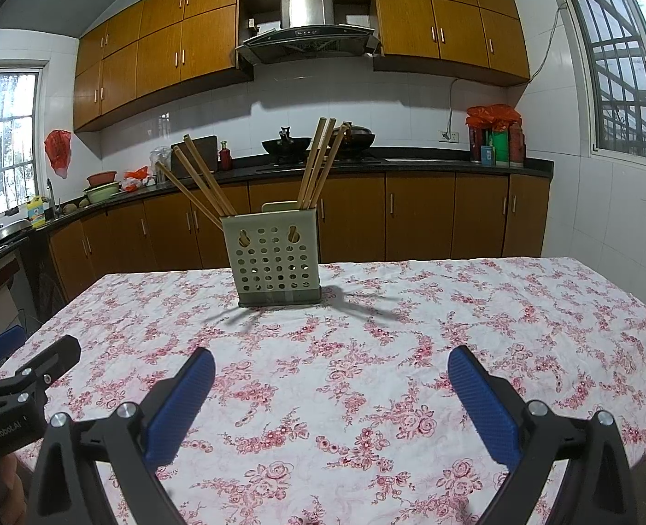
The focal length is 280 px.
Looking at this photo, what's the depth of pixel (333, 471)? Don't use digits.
Eighteen centimetres.

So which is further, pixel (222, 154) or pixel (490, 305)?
Pixel (222, 154).

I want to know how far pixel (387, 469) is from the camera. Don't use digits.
Seventeen centimetres.

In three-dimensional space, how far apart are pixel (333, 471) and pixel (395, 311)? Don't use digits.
Twenty-five centimetres.

